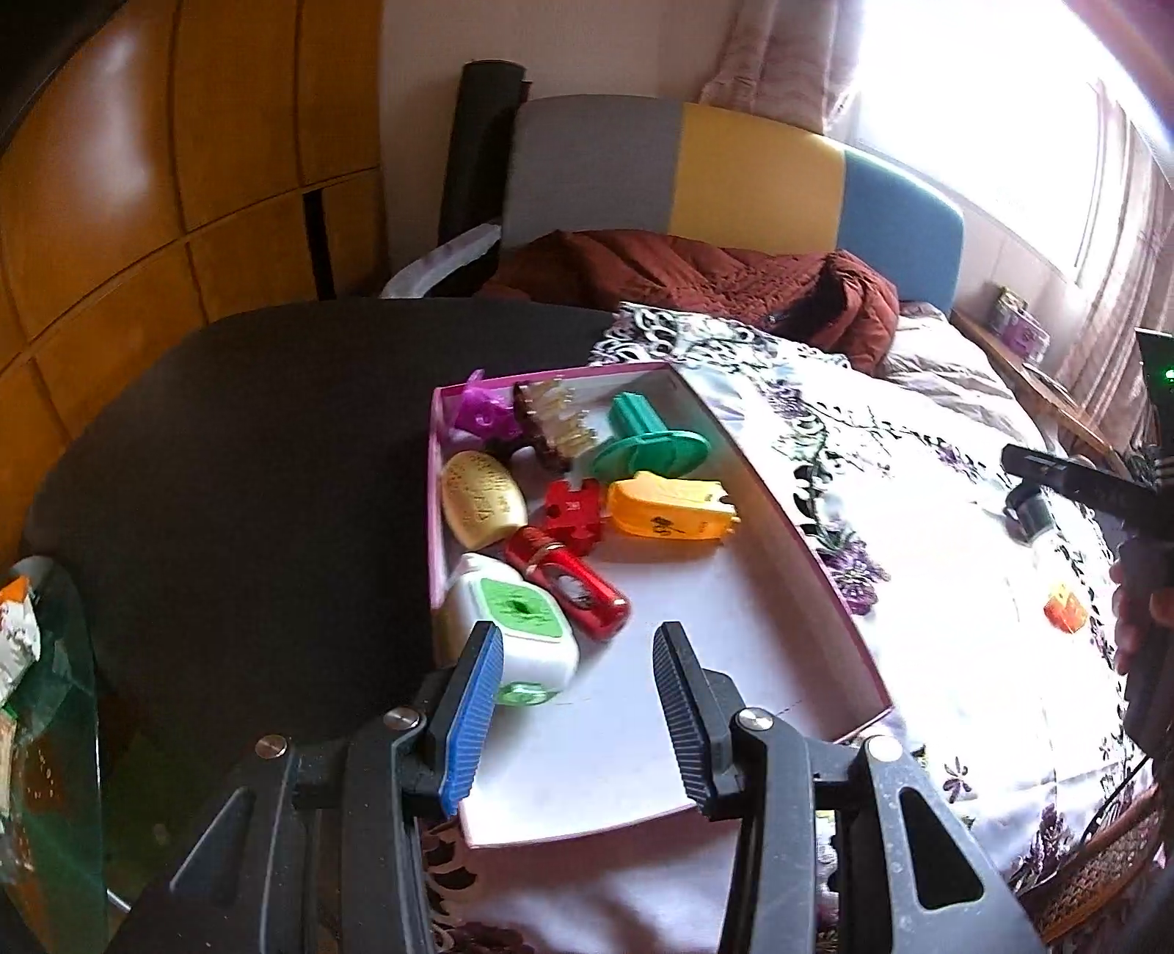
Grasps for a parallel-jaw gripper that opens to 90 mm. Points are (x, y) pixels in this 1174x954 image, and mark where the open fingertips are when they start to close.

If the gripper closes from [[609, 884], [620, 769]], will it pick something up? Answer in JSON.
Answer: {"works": true}

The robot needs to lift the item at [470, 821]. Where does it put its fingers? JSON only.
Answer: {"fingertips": [[572, 804], [573, 867]]}

